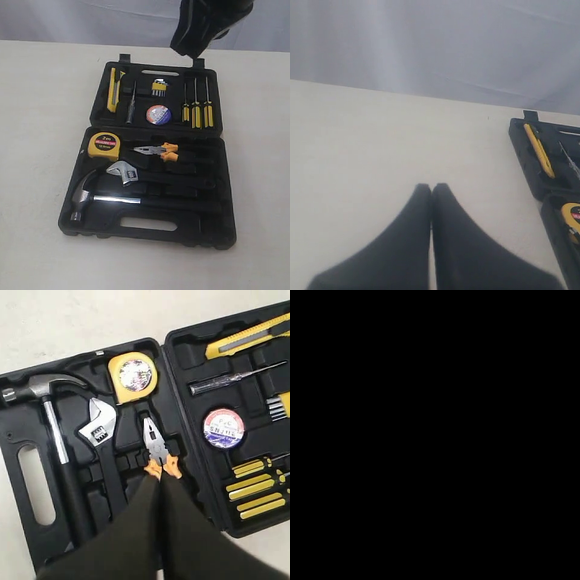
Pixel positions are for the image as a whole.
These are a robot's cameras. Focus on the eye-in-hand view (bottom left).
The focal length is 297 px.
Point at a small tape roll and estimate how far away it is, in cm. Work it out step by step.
Position in the image: (223, 428)
Edges: (209, 414), (238, 443)
Span in the image = √((238 - 209)² + (443 - 414)²) = 41 px
True span ≈ 5.1 cm
Depth = focal length · true span / span in the image = 297 · 5.1 / 41 = 36.9 cm
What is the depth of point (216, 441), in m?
0.37
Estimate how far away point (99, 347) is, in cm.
40.0
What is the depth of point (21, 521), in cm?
34.0
